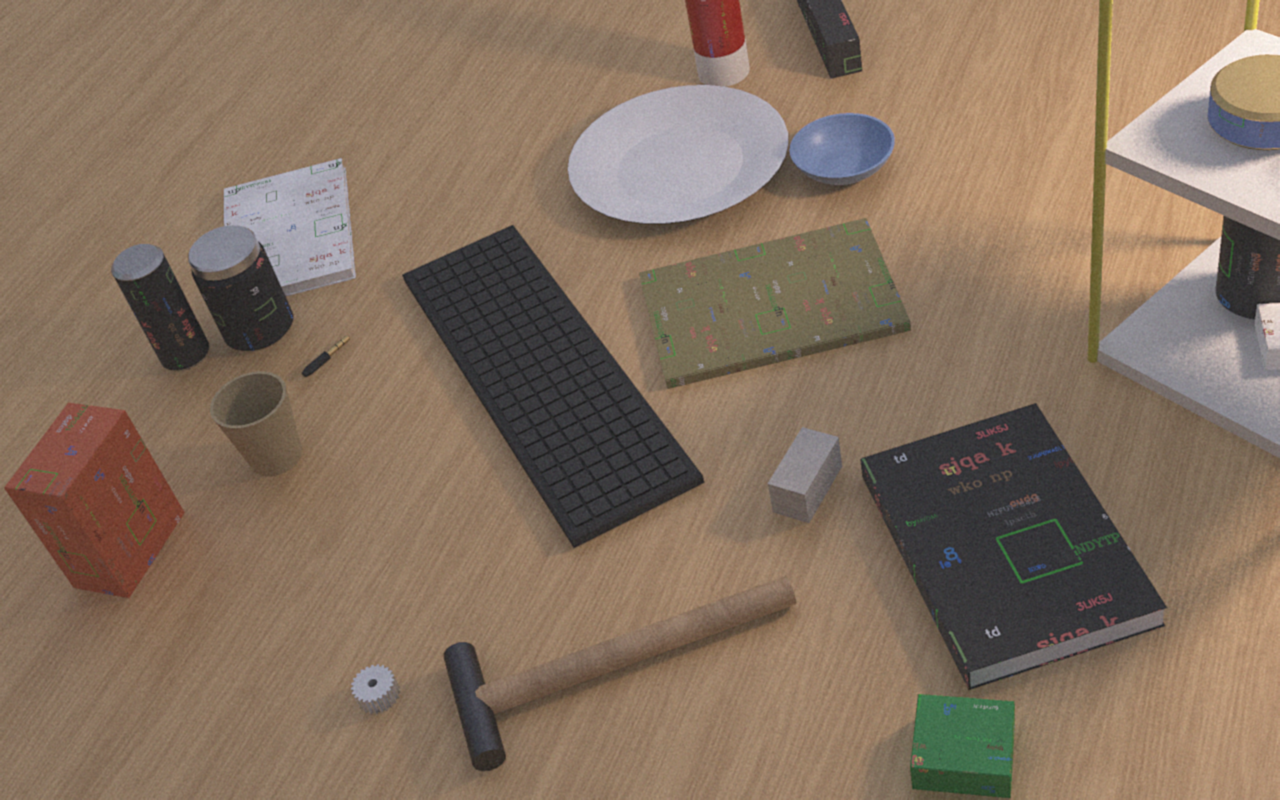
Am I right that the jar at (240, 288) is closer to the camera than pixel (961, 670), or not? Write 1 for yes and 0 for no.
0
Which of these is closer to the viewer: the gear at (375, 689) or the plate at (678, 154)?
The gear
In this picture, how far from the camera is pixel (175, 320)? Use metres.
1.60 metres
